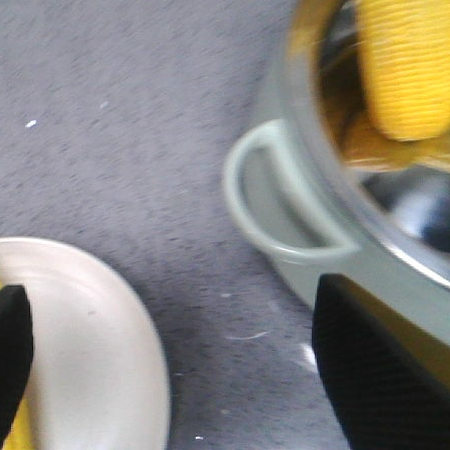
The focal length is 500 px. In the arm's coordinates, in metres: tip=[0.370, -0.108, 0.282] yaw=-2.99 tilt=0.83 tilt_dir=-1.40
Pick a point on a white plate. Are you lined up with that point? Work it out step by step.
White plate: pixel (99, 394)
Going straight down, the gripper lands at: (171, 384)
Offset right in the picture ≈ -0.042 m
Offset up in the picture ≈ -0.006 m
Picture right, in the arm's axes = (cos(yaw), sin(yaw)) = (cos(-2.99), sin(-2.99)) = (-0.989, -0.151)
Picture up, in the arm's axes = (-sin(yaw), cos(yaw)) = (0.151, -0.989)
Move = offset right × picture right + offset up × picture up = -0.042 × (-0.989, -0.151) + (-0.006) × (0.151, -0.989) = (0.041, 0.012) m
Target = tip + move = (0.370, -0.108) + (0.041, 0.012) = (0.411, -0.096) m
Length of the move = √(0.041² + 0.012²) = 0.043 m
Lined up (within 0.02 m)? 0.043 ≥ 0.02, so no
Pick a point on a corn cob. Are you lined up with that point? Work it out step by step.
Corn cob: pixel (411, 20)
Going straight down, the gripper lands at: (171, 384)
Offset right in the picture ≈ 0.119 m
Offset up in the picture ≈ 0.159 m
Picture right, in the arm's axes = (cos(yaw), sin(yaw)) = (cos(-2.99), sin(-2.99)) = (-0.989, -0.151)
Picture up, in the arm's axes = (-sin(yaw), cos(yaw)) = (0.151, -0.989)
Move = offset right × picture right + offset up × picture up = 0.119 × (-0.989, -0.151) + 0.159 × (0.151, -0.989) = (-0.094, -0.175) m
Target = tip + move = (0.370, -0.108) + (-0.094, -0.175) = (0.276, -0.283) m
Length of the move = √((-0.094)² + (-0.175)²) = 0.199 m
Lined up (within 0.02 m)? 0.199 ≥ 0.02, so no
